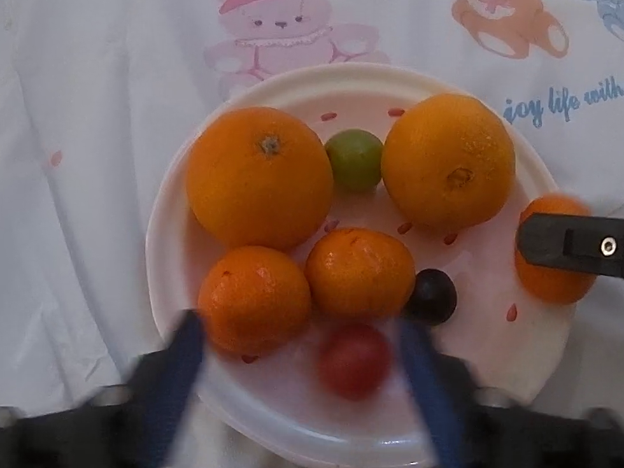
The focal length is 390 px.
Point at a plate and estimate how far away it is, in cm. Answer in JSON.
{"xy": [512, 336], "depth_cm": 15.4}
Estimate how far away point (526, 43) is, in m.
0.23
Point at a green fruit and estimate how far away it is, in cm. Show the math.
Location: (353, 149)
Endpoints: (354, 129), (354, 191)
Apparent span = 191 − 129 = 62 px
Physical span ≈ 3.0 cm
Depth = focal length × physical span ÷ apparent span = 390 × 3.0 ÷ 62 = 18.9 cm
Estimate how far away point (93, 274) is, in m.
0.17
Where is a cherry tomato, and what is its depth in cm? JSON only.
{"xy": [353, 365], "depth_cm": 13.7}
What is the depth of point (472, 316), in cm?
16.6
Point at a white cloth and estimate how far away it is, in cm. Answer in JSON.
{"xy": [24, 109], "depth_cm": 20.3}
